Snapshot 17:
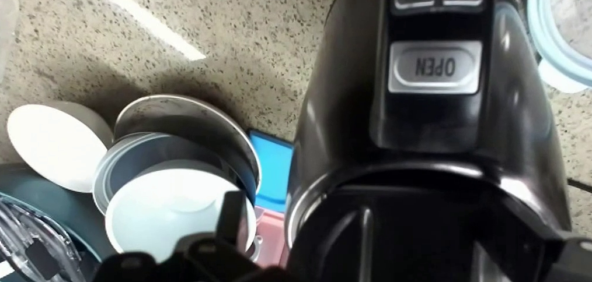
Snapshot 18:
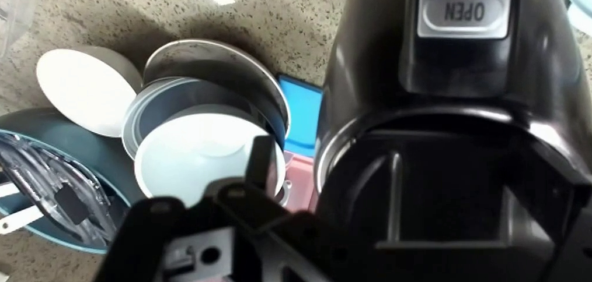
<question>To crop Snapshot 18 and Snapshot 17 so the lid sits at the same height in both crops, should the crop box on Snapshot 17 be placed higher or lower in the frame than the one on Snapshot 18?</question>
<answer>lower</answer>
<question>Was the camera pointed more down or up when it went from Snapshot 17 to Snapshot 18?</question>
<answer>down</answer>
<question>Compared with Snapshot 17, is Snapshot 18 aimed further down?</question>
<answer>yes</answer>
